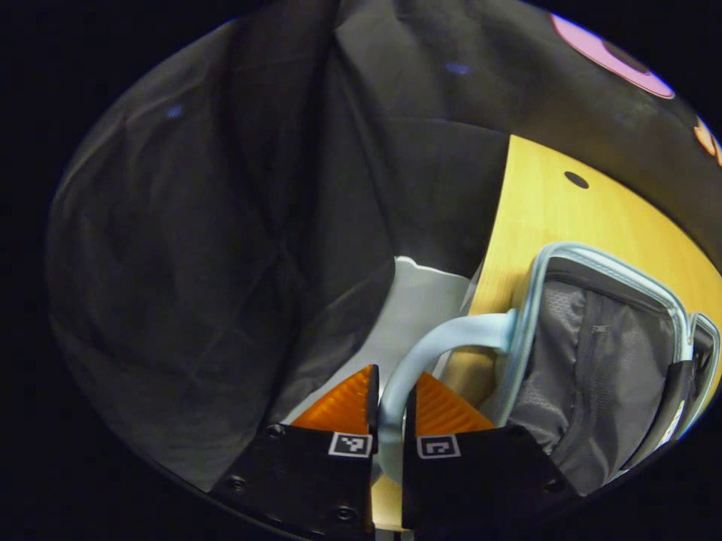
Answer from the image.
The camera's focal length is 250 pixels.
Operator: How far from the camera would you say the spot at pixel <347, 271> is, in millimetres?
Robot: 740 mm from the camera.
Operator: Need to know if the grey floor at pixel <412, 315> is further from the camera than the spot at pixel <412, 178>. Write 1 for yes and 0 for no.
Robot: 1
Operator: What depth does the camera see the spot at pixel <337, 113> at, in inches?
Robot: I'd say 16.8 in.
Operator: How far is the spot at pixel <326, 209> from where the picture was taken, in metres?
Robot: That's 0.584 m.
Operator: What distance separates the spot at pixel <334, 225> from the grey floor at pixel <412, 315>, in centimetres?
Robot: It's about 43.5 cm.
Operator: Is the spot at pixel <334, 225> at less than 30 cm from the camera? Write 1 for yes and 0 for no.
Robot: 0
